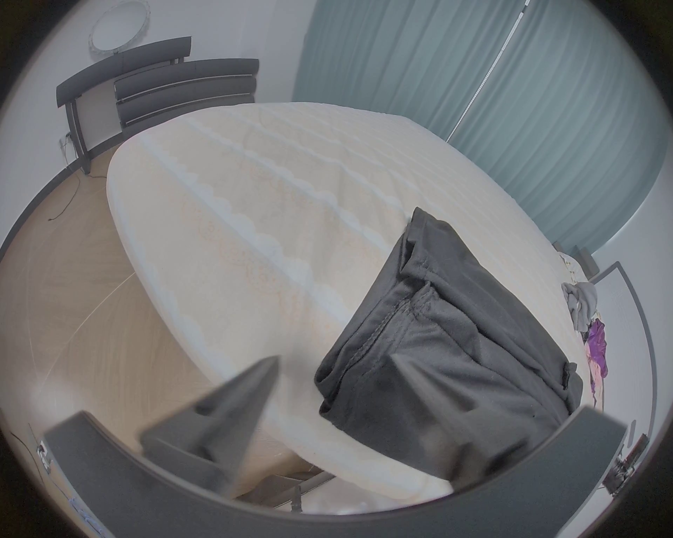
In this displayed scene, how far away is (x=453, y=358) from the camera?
11.5 cm

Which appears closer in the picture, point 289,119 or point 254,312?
point 254,312

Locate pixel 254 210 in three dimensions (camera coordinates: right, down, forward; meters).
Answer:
(-0.065, -0.047, 0.134)

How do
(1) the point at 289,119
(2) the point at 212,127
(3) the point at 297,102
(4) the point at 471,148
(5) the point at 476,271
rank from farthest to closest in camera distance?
(4) the point at 471,148 > (3) the point at 297,102 > (1) the point at 289,119 > (2) the point at 212,127 > (5) the point at 476,271

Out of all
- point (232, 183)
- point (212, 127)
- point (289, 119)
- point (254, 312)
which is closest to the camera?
point (254, 312)

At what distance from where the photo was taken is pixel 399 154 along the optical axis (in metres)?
0.326

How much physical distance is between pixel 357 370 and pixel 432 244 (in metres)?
0.133

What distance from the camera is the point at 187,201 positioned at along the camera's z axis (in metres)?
0.121

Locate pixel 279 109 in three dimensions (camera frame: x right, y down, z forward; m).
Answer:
(-0.120, -0.343, 0.302)

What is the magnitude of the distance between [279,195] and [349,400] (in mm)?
164

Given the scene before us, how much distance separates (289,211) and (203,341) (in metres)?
0.113

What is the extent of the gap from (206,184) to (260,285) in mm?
116

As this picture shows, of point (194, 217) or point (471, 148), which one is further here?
point (471, 148)

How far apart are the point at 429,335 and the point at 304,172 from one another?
196 millimetres

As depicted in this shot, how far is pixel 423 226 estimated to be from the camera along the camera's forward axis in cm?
17.5

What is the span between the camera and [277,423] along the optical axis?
7.7 centimetres

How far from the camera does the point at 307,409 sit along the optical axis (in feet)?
0.266

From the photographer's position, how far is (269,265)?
0.378 ft

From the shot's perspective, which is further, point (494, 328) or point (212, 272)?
point (494, 328)

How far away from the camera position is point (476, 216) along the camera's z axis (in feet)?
0.966

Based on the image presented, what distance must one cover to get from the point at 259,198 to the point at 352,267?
9.8cm

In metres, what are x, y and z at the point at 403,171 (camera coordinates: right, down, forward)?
(0.114, -0.166, 0.274)

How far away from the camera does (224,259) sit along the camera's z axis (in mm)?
108
